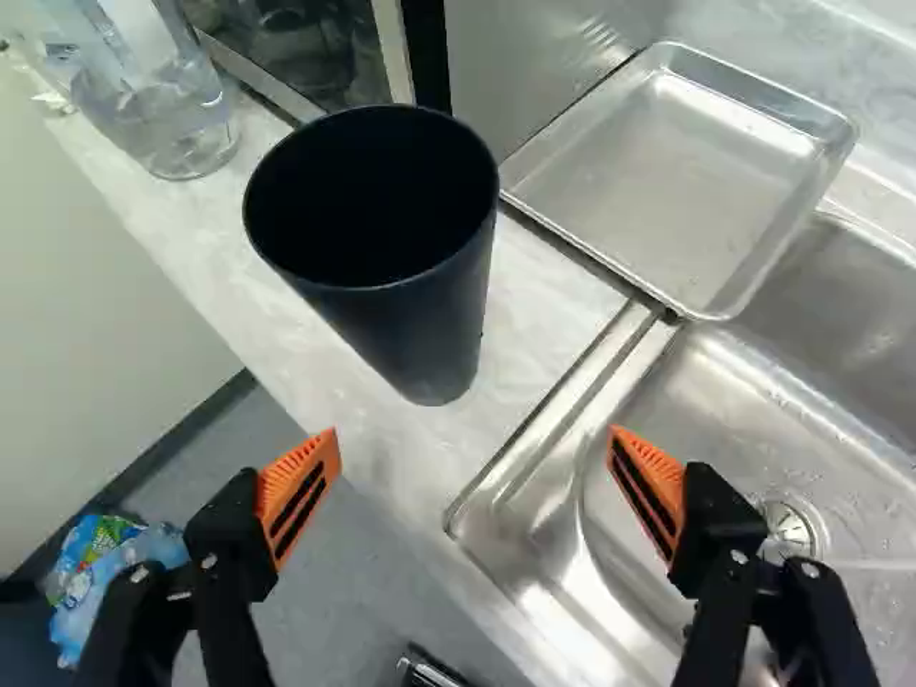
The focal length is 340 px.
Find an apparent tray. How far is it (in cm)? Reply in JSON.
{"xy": [684, 171], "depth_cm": 31.9}
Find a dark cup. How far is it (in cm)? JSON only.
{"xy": [369, 211], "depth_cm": 16.8}
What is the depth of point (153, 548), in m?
0.848
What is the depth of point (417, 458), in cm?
23.8
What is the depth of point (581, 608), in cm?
20.2
